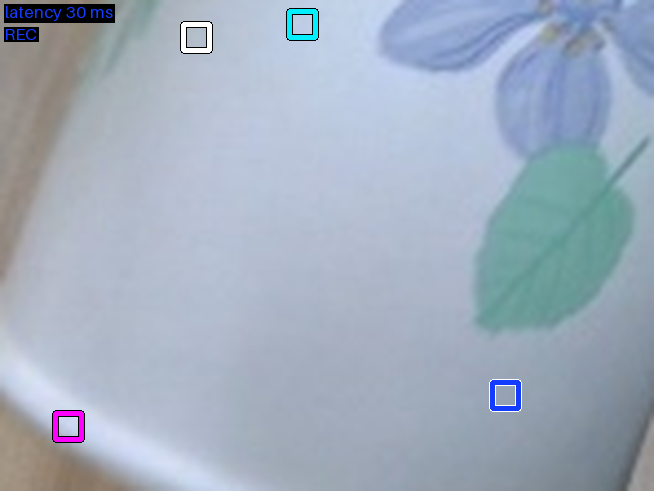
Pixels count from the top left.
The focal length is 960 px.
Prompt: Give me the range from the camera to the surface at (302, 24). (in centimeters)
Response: 7.2

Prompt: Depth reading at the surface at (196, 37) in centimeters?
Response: 7.4

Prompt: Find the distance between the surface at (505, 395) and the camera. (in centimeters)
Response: 7.6

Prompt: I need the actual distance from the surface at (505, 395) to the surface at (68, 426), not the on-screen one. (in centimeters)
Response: 3.5

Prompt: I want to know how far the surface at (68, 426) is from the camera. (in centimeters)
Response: 7.5

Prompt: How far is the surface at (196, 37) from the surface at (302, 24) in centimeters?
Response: 0.8

